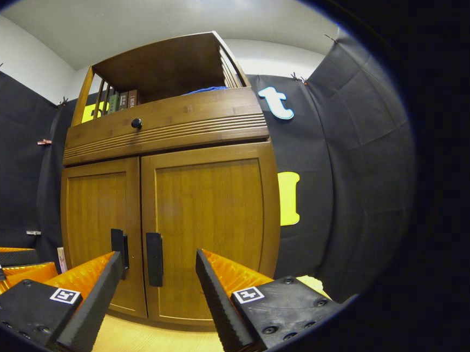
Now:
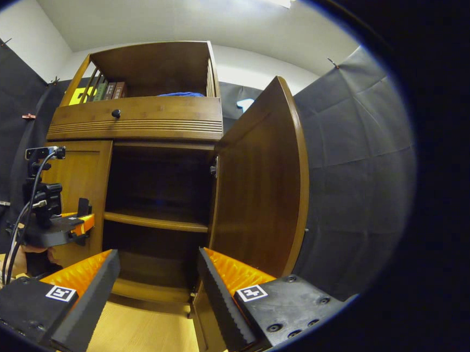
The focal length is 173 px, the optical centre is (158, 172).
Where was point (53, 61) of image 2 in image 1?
[56, 82]
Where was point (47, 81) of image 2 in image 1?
[56, 103]
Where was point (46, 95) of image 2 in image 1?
[58, 118]
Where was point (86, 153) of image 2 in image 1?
[110, 176]
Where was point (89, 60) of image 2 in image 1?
[92, 72]
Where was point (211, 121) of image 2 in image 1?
[251, 115]
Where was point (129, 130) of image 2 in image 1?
[156, 140]
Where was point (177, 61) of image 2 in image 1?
[187, 58]
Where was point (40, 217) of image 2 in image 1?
moved
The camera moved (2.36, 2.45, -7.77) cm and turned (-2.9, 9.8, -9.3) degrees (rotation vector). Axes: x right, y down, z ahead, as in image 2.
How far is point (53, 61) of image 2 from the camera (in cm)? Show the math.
In image 1: (56, 82)
Lens distortion: too large to triangulate
Depth ≈ 127.7 cm
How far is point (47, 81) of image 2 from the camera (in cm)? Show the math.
In image 1: (56, 103)
Lens distortion: too large to triangulate
Depth ≈ 104.9 cm
